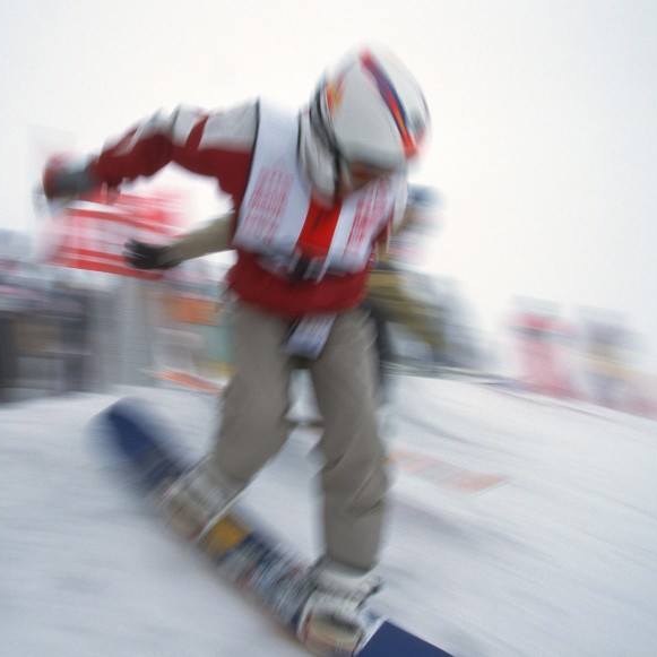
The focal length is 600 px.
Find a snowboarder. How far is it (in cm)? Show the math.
Pixel: (292, 295)
Endpoints: (283, 110), (323, 648)
Apparent size = √((323 − 283)² + (648 − 110)²) = 539 px
True size ≈ 133.2 cm
Distance = focal length × true size / apparent size = 600 × 133.2 / 539 = 148.3 cm
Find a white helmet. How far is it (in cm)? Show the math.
Pixel: (365, 115)
Endpoints: (313, 181), (405, 67)
Apparent size = √((405 − 313)² + (181 − 67)²) = 146 px
True size ≈ 32.5 cm
Distance = focal length × true size / apparent size = 600 × 32.5 / 146 = 133.6 cm
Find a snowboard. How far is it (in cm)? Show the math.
Pixel: (236, 535)
Endpoints: (101, 416), (447, 654)
Apparent size = √((447 − 101)² + (654 − 416)²) = 420 px
True size ≈ 112.7 cm
Distance = focal length × true size / apparent size = 600 × 112.7 / 420 = 161.0 cm
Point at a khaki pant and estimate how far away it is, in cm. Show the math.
Pixel: (340, 421)
Endpoints: (243, 303), (377, 559)
Apparent size = √((377 − 243)² + (559 − 303)²) = 289 px
True size ≈ 73.5 cm
Distance = focal length × true size / apparent size = 600 × 73.5 / 289 = 152.6 cm
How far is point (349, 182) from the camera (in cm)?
135.8
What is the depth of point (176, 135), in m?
1.503
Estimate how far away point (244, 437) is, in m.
1.502
